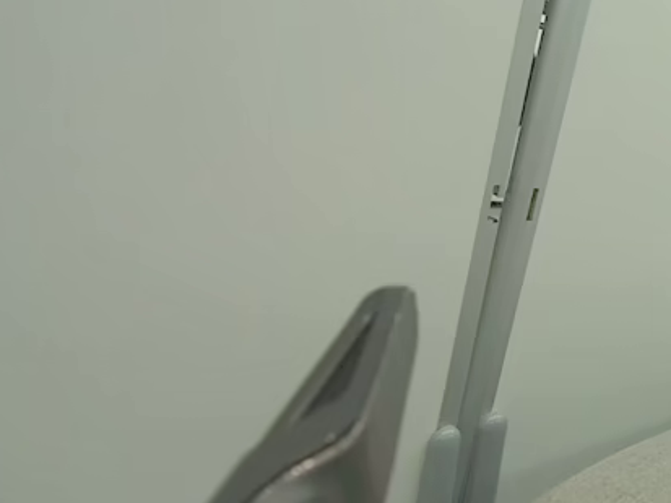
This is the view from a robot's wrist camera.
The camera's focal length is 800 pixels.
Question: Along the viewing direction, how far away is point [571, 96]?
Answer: Approximately 75.4 cm

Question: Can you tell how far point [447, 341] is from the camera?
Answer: Approximately 78.1 cm

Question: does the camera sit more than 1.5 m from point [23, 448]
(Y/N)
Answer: N

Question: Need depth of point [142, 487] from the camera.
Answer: Approximately 65.6 cm

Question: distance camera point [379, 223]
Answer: Approximately 68.8 cm

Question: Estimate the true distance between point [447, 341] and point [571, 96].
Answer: Approximately 27.2 cm

